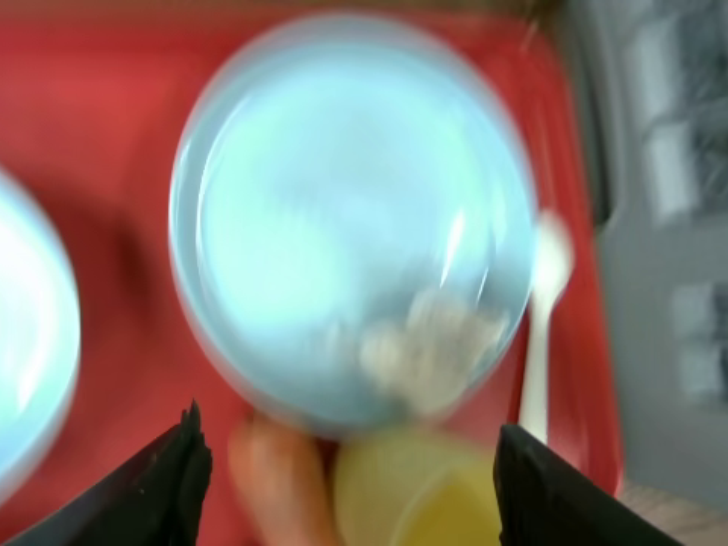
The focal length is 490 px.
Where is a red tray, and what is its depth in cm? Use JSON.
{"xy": [65, 93], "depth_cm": 19.5}
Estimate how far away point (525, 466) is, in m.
0.08
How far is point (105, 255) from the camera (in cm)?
20.0
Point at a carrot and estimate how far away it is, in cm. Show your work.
Position in the image: (275, 455)
Edge pixels: (238, 494), (322, 474)
Apparent size = √((322 - 238)² + (494 - 474)²) = 86 px
Actual size ≈ 3.4 cm
Depth = focal length × actual size / apparent size = 490 × 3.4 / 86 = 19.4 cm
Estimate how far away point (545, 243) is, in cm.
27.4
